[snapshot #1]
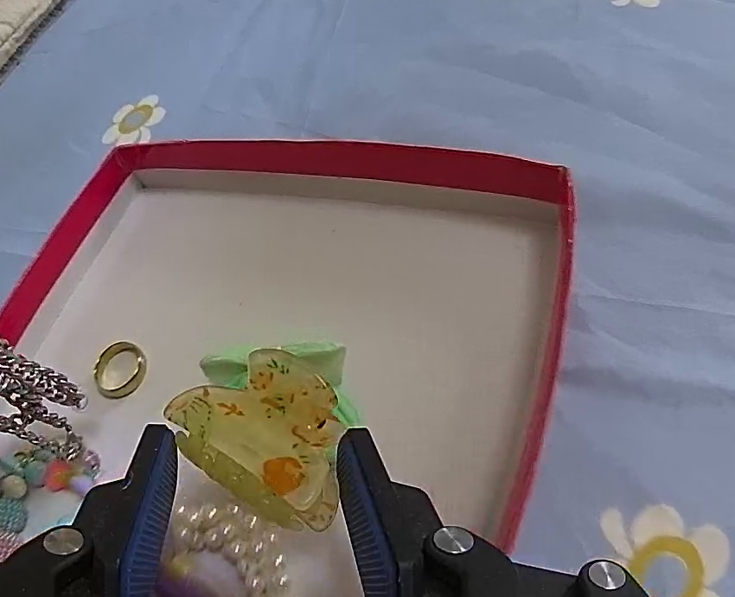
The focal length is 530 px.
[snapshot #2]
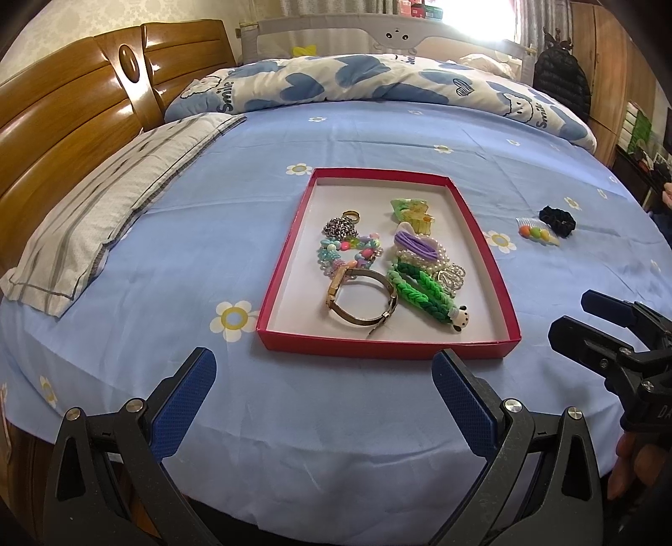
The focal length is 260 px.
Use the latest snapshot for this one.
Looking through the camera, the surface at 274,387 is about 0.18 meters away.
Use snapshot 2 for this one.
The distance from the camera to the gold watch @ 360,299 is 0.23 meters.
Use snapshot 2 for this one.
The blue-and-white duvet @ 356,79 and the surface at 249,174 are 0.63 meters apart.
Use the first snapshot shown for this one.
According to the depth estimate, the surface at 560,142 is 0.21 meters from the camera.
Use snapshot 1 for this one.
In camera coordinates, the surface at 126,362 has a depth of 0.20 meters.
